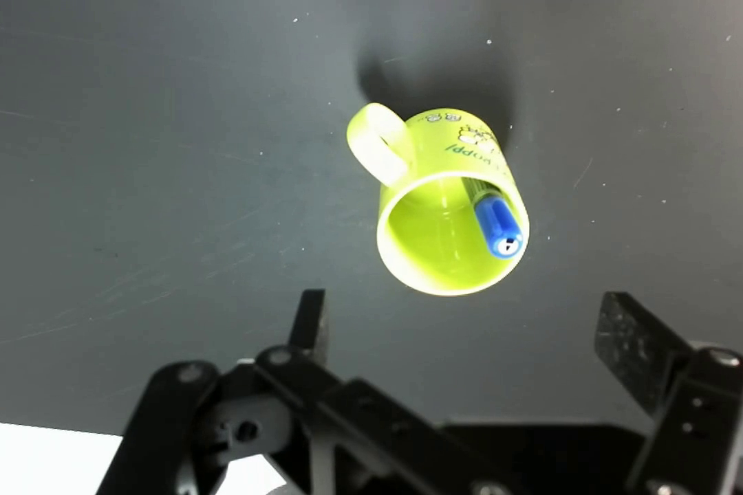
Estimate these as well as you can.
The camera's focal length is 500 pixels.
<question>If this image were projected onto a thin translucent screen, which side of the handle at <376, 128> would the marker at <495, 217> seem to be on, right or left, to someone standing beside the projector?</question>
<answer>right</answer>
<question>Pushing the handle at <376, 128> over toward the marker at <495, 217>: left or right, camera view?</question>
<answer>right</answer>
